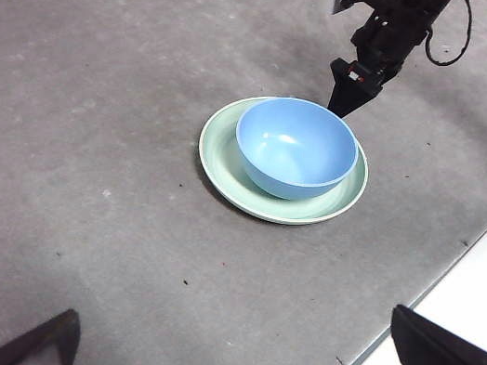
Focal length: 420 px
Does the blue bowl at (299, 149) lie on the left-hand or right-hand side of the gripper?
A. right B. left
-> A. right
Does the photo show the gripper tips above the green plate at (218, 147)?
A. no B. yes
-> A. no
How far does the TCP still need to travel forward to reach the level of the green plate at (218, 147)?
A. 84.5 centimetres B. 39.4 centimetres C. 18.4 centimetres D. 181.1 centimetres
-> B. 39.4 centimetres
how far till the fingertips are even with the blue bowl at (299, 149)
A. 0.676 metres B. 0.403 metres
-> B. 0.403 metres
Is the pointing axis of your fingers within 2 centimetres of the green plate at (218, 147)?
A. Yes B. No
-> B. No
